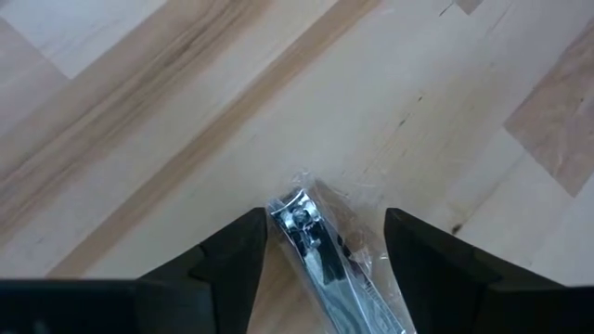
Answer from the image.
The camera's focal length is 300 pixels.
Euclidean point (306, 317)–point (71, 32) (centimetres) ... 12.6
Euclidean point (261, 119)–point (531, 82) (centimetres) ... 11.9
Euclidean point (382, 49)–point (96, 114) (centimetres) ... 10.7
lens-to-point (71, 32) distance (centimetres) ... 10.0
